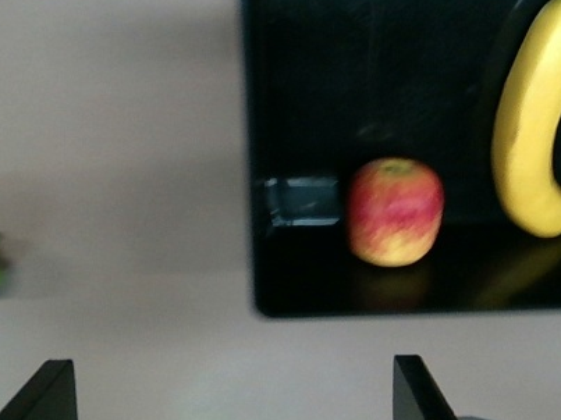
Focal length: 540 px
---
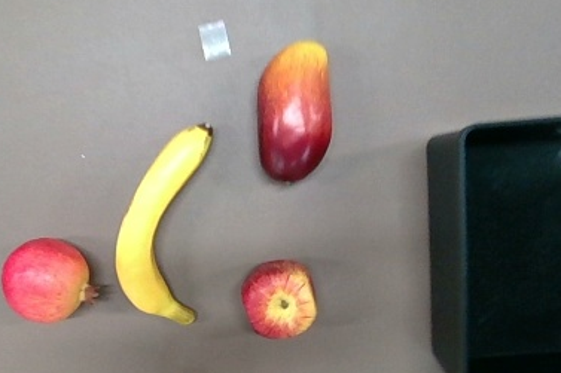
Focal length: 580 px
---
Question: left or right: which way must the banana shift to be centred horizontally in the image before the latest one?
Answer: Left

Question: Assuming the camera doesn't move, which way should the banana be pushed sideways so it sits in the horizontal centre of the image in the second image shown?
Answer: Right

